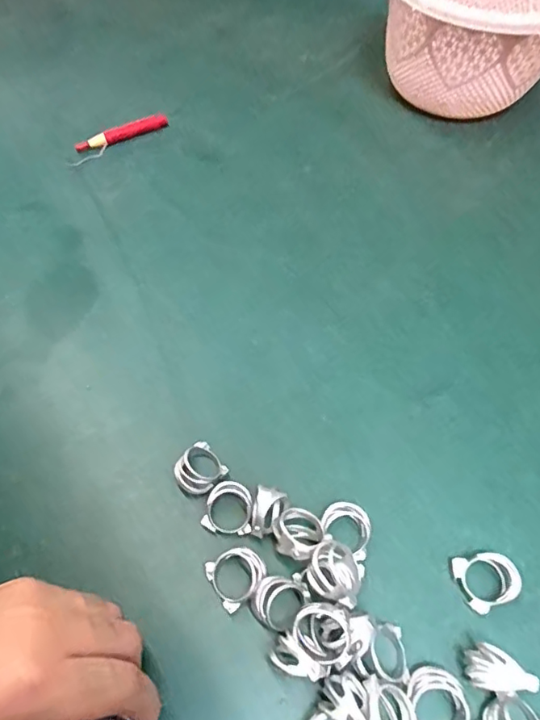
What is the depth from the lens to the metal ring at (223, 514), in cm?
25.1
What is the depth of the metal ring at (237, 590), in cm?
23.7
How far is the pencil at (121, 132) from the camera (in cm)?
40.0
